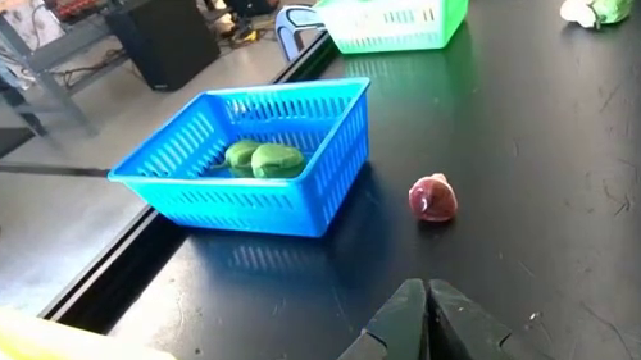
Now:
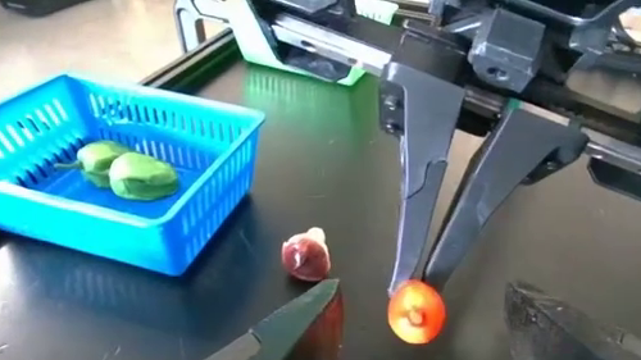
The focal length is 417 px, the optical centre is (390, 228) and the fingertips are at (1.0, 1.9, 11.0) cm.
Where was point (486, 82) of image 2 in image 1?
out of view
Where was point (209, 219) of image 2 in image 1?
[338, 181]
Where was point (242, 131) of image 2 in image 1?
[352, 98]
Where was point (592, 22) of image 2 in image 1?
out of view
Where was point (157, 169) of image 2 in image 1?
[287, 154]
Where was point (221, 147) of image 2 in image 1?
[336, 119]
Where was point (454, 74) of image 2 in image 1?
out of view
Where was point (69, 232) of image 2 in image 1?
[229, 212]
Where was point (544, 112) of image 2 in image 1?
out of view
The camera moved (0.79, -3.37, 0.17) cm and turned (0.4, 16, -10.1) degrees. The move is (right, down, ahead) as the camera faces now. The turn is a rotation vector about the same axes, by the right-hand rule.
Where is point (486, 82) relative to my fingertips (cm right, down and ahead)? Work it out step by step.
In image 1: out of view, so can't triangulate
Depth: about 15.4 cm
Right of the camera = (x - centre x) * depth / focal length = (486 - 390) * 15.4 / 417 = 3.5 cm
Down from the camera = (y - centre y) * depth / focal length = (82 - 228) * 15.4 / 417 = -5.4 cm
From the fingertips = (right, down, depth) - fingertips = (3.5, -5.4, 15.4) - (1.0, 1.9, 11.0) = (2.5, -7.3, 4.4) cm
Between the fingers? no
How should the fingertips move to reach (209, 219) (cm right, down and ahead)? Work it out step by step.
In image 1: (338, 181)
Lens distortion: small
Corrected for the turn = (338, 181) rotated by (-0.4, -16, 10.1) degrees = (223, 161)
Disparity in y = 161 - 219 = -58 px
Pixels from centre = 161 - 228 = -67 px
Depth = (focal length * move down - pixels from centre * move ahead) / disparity = (417 * (-3.37) - (-67) * 0.17) / (-58) = (-1405.29 - (-11.39)) / (-58) = -1393.9 / (-58) = 24.0 cm
Right of the camera = (x - centre x) * depth / focal length = (209 - 390) * 24.0 / 417 = -10.4 cm
Down from the camera = (y - centre y) * depth / focal length = (219 - 228) * 24.0 / 417 = -0.5 cm
From the fingertips = (right, down, depth) - fingertips = (-10.4, -0.5, 24.0) - (1.0, 1.9, 11.0) = (-11.4, -2.4, 13.0) cm
Between the fingers? no
